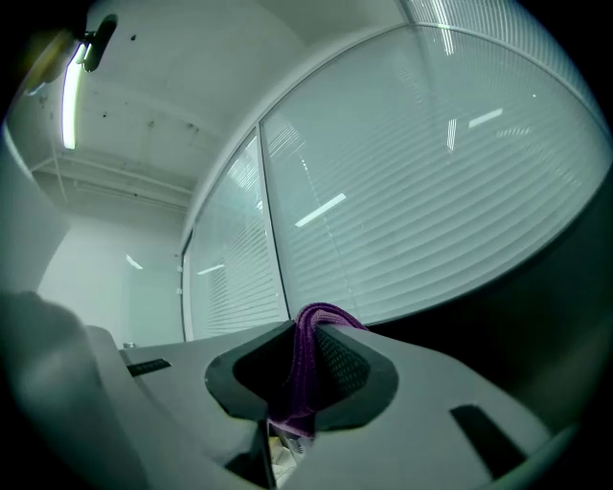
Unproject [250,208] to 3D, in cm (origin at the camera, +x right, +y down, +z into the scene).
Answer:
(-23.2, -16.7, 56.5)

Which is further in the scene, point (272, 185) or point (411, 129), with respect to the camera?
point (272, 185)

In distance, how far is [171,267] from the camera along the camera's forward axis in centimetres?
174.4

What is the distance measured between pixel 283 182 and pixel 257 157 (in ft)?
1.10

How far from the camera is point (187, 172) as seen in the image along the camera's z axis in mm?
1816

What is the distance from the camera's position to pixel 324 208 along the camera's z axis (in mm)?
341

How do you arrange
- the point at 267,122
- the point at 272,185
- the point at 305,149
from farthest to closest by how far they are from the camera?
the point at 267,122 → the point at 272,185 → the point at 305,149

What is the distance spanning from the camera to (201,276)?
90.5 cm

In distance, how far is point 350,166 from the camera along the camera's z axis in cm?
31.2

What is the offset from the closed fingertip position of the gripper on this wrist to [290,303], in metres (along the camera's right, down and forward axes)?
(-0.033, 0.087, 0.242)

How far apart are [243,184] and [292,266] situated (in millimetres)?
556

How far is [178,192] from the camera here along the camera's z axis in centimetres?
199.5

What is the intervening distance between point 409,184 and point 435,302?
21.3 centimetres

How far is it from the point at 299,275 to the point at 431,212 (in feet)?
1.00

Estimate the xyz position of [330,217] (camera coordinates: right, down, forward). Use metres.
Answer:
(0.055, -0.070, 0.324)

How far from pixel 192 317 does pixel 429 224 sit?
5.353 ft

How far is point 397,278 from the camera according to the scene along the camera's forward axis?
0.730 ft

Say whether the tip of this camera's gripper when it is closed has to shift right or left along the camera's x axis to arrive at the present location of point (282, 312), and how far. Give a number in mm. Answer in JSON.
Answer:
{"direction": "left", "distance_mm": 56}

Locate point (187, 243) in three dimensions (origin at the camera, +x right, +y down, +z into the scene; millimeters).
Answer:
(-1698, -69, 1718)

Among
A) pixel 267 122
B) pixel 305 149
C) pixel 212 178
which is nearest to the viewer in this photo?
pixel 305 149

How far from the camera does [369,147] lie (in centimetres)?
28.5

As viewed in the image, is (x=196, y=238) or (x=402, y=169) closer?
(x=402, y=169)

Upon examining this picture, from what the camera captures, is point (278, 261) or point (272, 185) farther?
point (272, 185)

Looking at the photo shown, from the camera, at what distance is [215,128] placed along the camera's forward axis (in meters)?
1.33

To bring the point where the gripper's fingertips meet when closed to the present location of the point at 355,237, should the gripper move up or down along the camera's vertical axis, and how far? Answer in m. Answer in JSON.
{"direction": "up", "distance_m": 0.074}

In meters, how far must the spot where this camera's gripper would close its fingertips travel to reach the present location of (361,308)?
0.19

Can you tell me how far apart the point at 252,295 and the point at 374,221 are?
16.82 inches
